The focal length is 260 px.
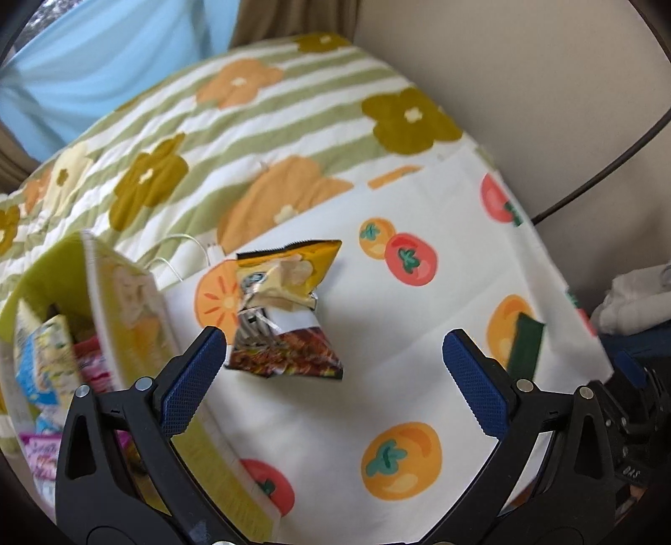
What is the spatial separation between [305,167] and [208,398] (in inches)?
20.20

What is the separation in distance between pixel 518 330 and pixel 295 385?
27.3cm

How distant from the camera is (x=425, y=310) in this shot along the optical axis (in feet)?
0.880

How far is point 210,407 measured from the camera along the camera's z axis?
0.216m

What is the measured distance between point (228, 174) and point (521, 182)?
83.5 cm

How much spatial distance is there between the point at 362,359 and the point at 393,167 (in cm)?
47.1

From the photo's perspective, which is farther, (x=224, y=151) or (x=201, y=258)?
(x=224, y=151)

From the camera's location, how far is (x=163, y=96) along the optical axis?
621mm

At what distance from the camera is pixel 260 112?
0.625 m

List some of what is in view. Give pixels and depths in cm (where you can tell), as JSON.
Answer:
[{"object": "lime green basket", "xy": [50, 268]}, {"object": "white fruit-print cloth", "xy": [357, 398], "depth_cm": 23.0}, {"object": "striped flower-print blanket", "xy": [251, 125], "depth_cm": 60.8}]

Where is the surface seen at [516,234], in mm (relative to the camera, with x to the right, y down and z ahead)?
(240, -34, 279)

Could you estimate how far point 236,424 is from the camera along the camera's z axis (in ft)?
0.697

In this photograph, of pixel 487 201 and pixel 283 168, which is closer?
pixel 487 201

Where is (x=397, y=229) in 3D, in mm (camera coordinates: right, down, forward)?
(75, -38, 302)

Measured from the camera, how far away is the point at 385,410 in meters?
0.225

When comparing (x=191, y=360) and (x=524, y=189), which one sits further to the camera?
(x=524, y=189)

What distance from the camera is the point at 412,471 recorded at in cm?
19.5

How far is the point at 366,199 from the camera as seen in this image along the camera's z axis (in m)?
0.313
